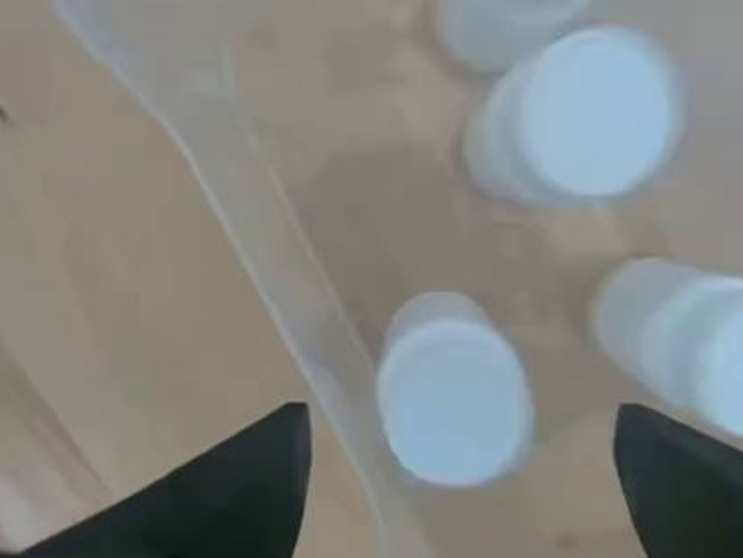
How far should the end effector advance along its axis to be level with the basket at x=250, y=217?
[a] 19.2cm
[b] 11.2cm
[b] 11.2cm
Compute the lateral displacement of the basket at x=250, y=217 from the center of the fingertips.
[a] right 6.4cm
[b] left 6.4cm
[b] left 6.4cm
